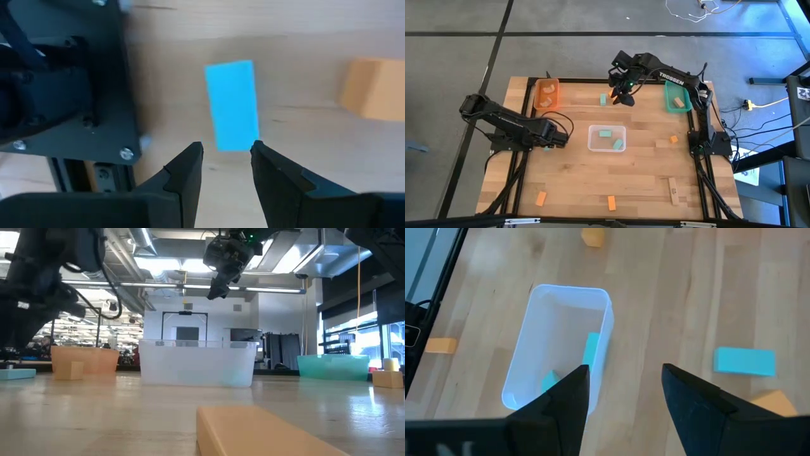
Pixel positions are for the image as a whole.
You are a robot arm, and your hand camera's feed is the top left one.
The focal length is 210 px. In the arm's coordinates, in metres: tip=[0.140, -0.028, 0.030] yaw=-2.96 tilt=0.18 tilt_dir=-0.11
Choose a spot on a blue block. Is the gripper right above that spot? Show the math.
Blue block: pixel (234, 104)
Spot straight below the gripper: (227, 130)
Gap right in the image ≈ 0.003 m
Gap up in the image ≈ 0.019 m
Image right, in the arm's axes = (cos(yaw), sin(yaw)) = (cos(-2.96), sin(-2.96)) = (-0.984, -0.181)
Image up, in the arm's axes = (-sin(yaw), cos(yaw)) = (0.181, -0.984)
Move = gap right × image right + gap up × image up = 0.003 × (-0.984, -0.181) + 0.019 × (0.181, -0.984) = (0.000, -0.019) m
New position = tip + move = (0.140, -0.028) + (0.000, -0.019) = (0.140, -0.047) m
Length of the move = √(0.000² + (-0.019)²) = 0.019 m
Lined up (within 0.02 m)? 0.019 < 0.02, so yes
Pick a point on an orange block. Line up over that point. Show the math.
Orange block: pixel (373, 89)
Spot straight below the gripper: (227, 130)
Gap right in the image ≈ 0.079 m
Gap up in the image ≈ 0.032 m
Image right, in the arm's axes = (cos(yaw), sin(yaw)) = (cos(-2.96), sin(-2.96)) = (-0.984, -0.181)
Image up, in the arm's axes = (-sin(yaw), cos(yaw)) = (0.181, -0.984)
Move = gap right × image right + gap up × image up = 0.079 × (-0.984, -0.181) + 0.032 × (0.181, -0.984) = (-0.072, -0.046) m
New position = tip + move = (0.140, -0.028) + (-0.072, -0.046) = (0.068, -0.074) m
Length of the move = √((-0.072)² + (-0.046)²) = 0.085 m
Lined up before moving (within 0.02 m)? 0.085 ≥ 0.02, so no
